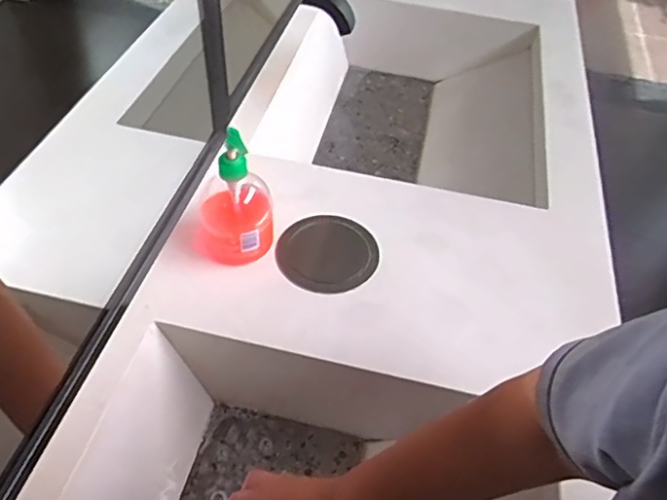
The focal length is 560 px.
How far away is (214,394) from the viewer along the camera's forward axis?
0.720 m

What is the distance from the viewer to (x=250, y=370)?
2.122 feet

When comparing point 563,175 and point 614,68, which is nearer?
point 563,175

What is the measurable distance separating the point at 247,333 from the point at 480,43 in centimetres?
90.1

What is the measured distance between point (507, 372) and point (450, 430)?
0.250 metres

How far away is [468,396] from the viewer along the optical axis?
23.06 inches

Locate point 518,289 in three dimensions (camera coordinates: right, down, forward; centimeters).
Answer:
(22.8, 4.9, 69.6)

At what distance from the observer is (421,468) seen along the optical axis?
0.434 meters

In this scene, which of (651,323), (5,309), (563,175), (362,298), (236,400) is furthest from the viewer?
(563,175)

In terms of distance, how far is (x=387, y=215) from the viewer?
73.4cm

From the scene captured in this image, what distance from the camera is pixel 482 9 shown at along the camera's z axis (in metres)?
1.120

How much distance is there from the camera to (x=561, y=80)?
1.005m

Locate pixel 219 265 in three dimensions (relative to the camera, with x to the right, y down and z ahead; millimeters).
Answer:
(-135, 18, 669)

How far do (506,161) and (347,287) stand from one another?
65.3 centimetres

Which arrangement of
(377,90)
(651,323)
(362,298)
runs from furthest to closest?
(377,90), (362,298), (651,323)

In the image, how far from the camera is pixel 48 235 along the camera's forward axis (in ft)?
2.472

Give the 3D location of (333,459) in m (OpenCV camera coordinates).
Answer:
(0.000, 0.258, 0.695)

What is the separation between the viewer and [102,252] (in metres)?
0.686

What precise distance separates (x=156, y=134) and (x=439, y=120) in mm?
607

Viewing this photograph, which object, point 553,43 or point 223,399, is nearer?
point 223,399

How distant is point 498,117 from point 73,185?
78.9 centimetres

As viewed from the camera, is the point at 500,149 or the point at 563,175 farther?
the point at 500,149

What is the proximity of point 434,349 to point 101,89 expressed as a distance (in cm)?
66.1
